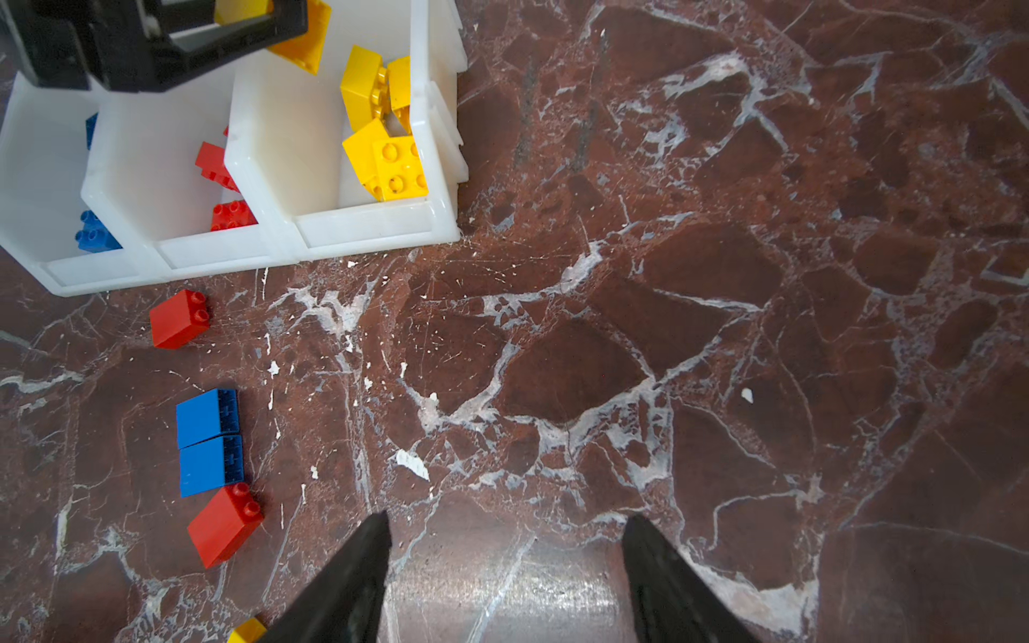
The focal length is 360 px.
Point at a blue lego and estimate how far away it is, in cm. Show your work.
Pixel: (209, 413)
Edges: (200, 395), (212, 437)
Span in pixels = sqrt((212 - 200)^2 + (437 - 395)^2) = 44 px
Actual span ≈ 3.1 cm
Distance = focal length * actual span / span in pixels = 360 * 3.1 / 44 = 25.4 cm
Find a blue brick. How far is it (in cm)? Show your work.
Pixel: (209, 461)
Edges: (204, 441), (217, 488)
Span in pixels = sqrt((217 - 204)^2 + (488 - 441)^2) = 49 px
Actual span ≈ 3.3 cm
Distance = focal length * actual span / span in pixels = 360 * 3.3 / 49 = 24.2 cm
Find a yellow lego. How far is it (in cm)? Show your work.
Pixel: (366, 86)
Edges: (340, 89), (388, 87)
Span in pixels = sqrt((388 - 340)^2 + (89 - 87)^2) = 48 px
Actual span ≈ 3.4 cm
Distance = focal length * actual span / span in pixels = 360 * 3.4 / 48 = 25.5 cm
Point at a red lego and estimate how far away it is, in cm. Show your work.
Pixel: (230, 516)
Edges: (204, 507), (244, 541)
Span in pixels = sqrt((244 - 204)^2 + (541 - 507)^2) = 52 px
Actual span ≈ 3.5 cm
Distance = focal length * actual span / span in pixels = 360 * 3.5 / 52 = 24.2 cm
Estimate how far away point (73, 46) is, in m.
0.119
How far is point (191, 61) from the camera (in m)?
0.147
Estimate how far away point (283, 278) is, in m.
0.291
